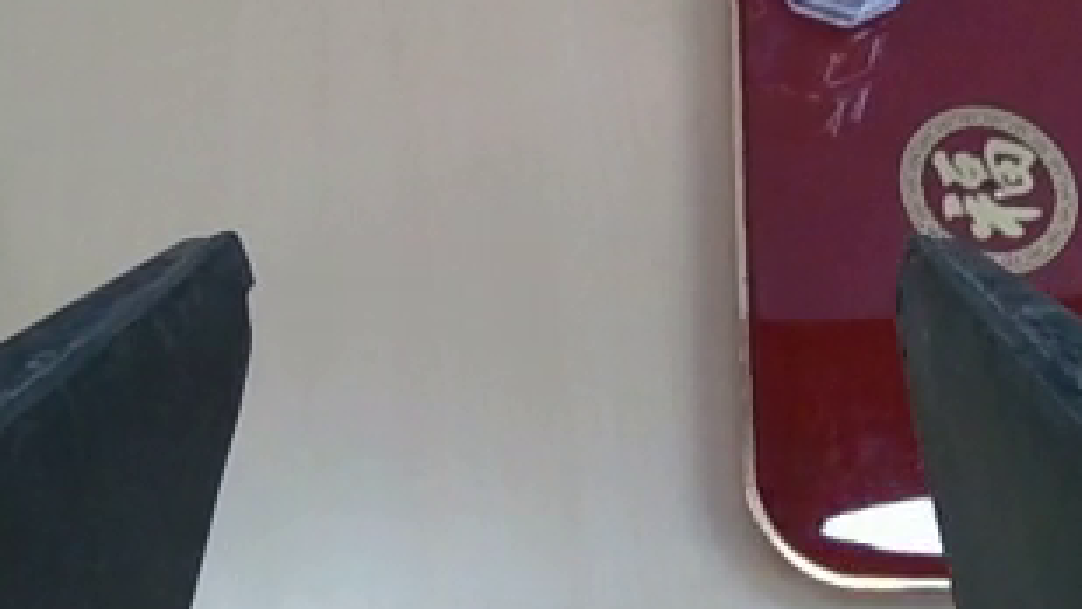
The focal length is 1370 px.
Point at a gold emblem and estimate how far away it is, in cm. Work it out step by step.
Pixel: (985, 180)
Edge pixels: (907, 145), (1077, 220)
Size in pixels = √((1077 - 907)² + (220 - 145)²) = 186 px
True size ≈ 5.6 cm
Depth = focal length · true size / size in pixels = 1370 · 5.6 / 186 = 41.2 cm
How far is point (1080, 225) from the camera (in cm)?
41.2
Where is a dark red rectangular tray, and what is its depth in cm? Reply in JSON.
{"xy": [1055, 110], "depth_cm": 42.9}
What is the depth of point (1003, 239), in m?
0.408
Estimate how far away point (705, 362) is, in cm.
38.7
